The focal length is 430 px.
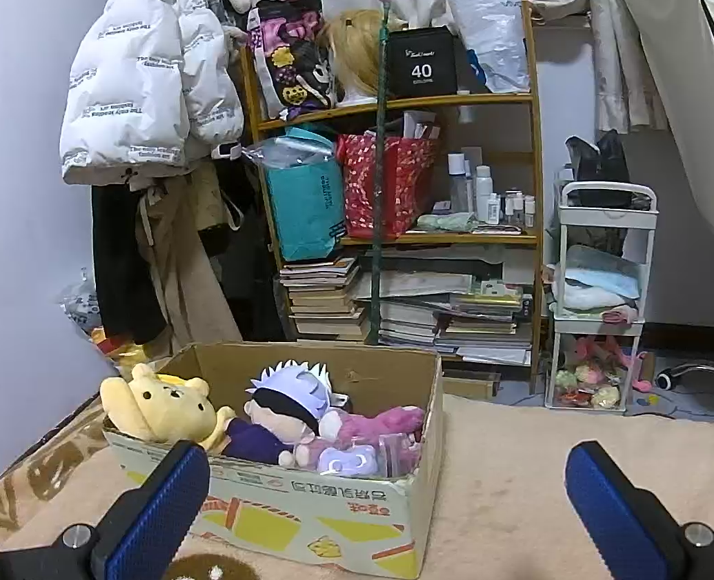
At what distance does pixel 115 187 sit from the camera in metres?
0.963

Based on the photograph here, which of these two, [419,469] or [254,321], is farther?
[254,321]

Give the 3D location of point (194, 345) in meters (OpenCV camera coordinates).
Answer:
(-0.162, 0.053, 0.399)

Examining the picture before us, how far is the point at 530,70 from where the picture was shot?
30.25 inches

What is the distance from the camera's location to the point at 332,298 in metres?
1.124

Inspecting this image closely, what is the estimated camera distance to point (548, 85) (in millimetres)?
989

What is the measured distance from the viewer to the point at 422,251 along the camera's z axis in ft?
3.521

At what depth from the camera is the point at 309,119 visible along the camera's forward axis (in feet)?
3.240

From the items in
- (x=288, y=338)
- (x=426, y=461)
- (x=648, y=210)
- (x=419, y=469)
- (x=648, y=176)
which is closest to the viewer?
(x=419, y=469)

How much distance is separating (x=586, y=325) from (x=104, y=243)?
3.874ft

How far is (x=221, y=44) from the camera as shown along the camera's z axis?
2.890ft

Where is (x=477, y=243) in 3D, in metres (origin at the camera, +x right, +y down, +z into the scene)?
(0.293, -0.118, 1.017)

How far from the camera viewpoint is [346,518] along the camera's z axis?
0.231 metres

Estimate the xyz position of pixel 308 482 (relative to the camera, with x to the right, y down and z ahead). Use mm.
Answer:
(-29, 109, 224)

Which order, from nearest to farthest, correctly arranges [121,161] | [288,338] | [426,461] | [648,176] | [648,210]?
[426,461], [648,210], [121,161], [648,176], [288,338]

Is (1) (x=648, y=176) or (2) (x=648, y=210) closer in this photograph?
(2) (x=648, y=210)

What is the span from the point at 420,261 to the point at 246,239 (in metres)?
0.517

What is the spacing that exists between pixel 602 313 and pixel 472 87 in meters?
0.589

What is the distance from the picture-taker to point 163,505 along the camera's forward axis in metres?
0.077

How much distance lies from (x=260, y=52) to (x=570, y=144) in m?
0.743

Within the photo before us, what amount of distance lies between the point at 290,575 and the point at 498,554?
157 mm

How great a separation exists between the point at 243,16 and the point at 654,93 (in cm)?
113.5

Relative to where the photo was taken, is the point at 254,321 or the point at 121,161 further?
the point at 254,321
